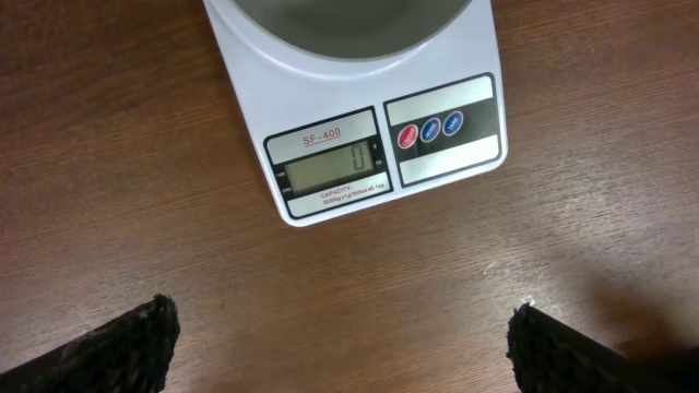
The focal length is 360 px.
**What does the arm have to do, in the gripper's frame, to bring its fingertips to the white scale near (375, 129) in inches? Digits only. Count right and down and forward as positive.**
[+0.6, -0.6, +5.5]

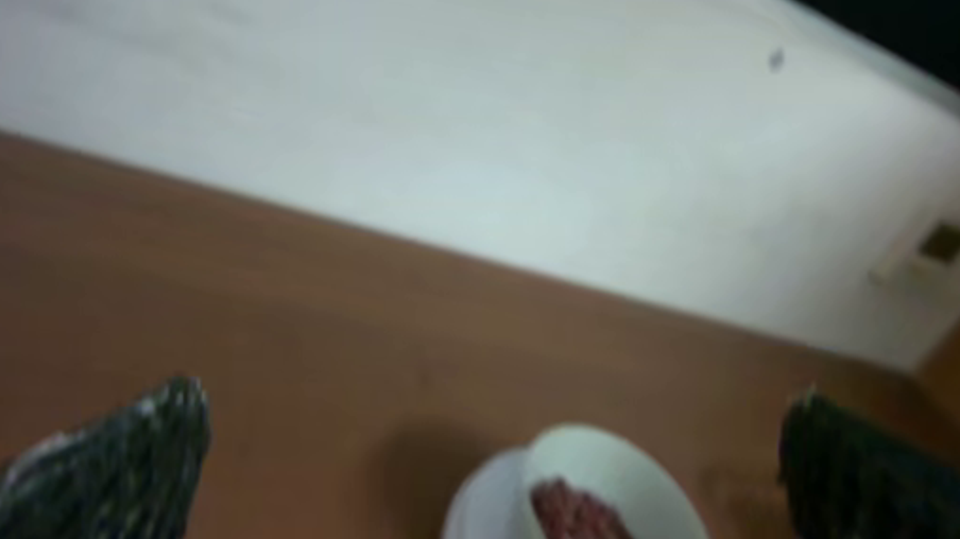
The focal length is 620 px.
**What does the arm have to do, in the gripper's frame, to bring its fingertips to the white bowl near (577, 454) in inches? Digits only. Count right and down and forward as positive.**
[+1.8, +9.9, +8.5]

